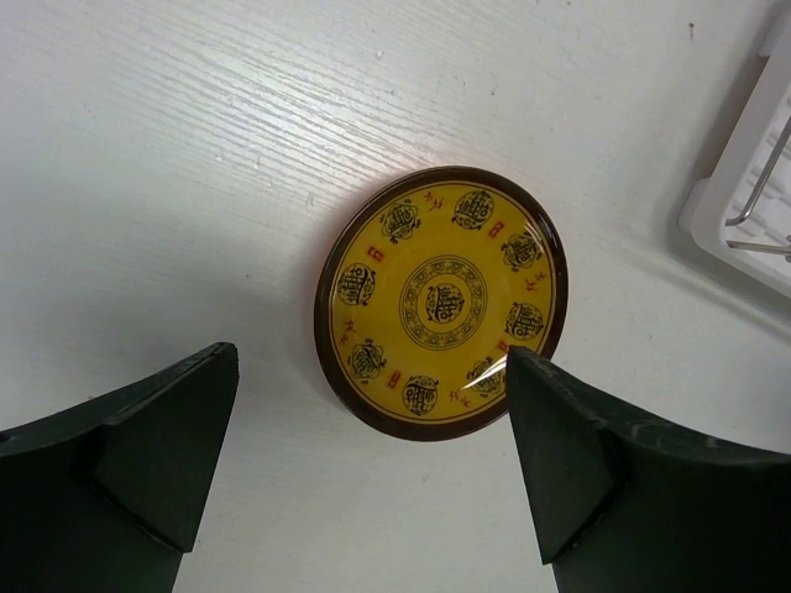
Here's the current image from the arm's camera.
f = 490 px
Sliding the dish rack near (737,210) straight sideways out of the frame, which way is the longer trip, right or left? left
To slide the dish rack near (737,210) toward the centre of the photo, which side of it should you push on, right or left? right
